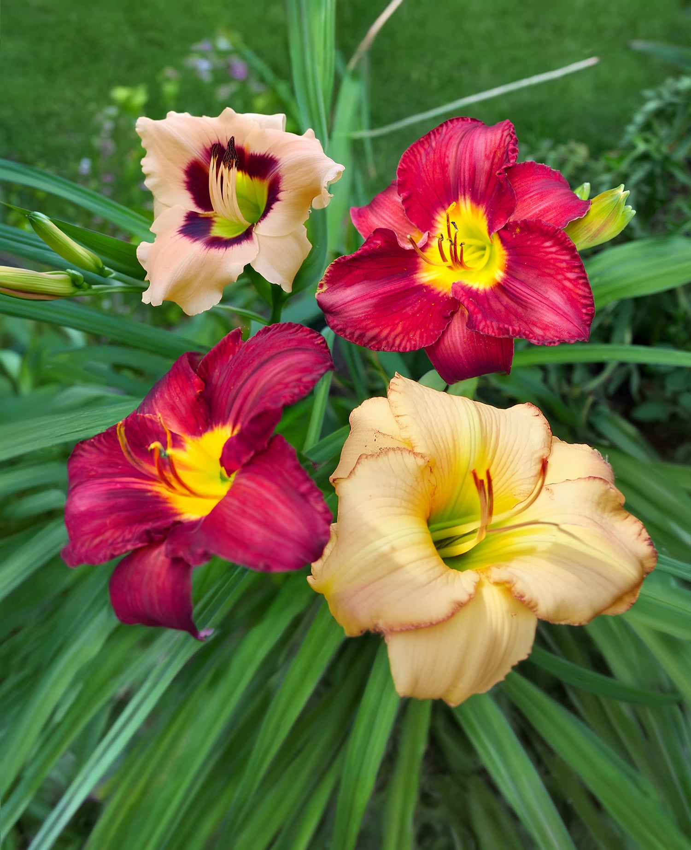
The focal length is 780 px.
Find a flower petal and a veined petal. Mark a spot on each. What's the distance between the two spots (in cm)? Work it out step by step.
Flower petal: pixel (388, 549), depth ≈ 30.1 cm
Veined petal: pixel (569, 552), depth ≈ 31.1 cm
Gap in the image plane ≈ 7.3 cm
Depth gap = 31.1 − 30.1 = 1.0 cm
Distance = √(gap in the image plane² + depth gap²) = √(7.3² + 1.0²) = 7.4 cm
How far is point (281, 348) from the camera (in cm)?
31.3
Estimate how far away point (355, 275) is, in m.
0.356
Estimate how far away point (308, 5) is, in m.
0.422
